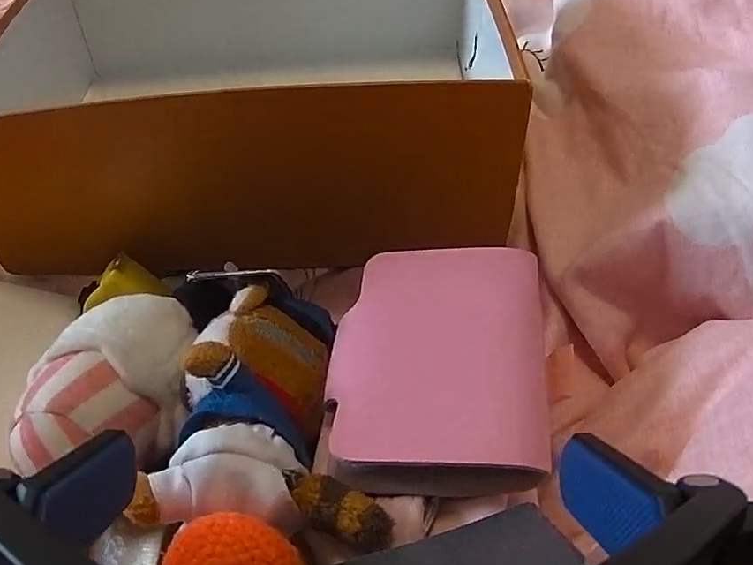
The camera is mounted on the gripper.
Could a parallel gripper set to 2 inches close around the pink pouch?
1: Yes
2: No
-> 2
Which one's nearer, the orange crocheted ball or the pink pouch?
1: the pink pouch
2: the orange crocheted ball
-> 2
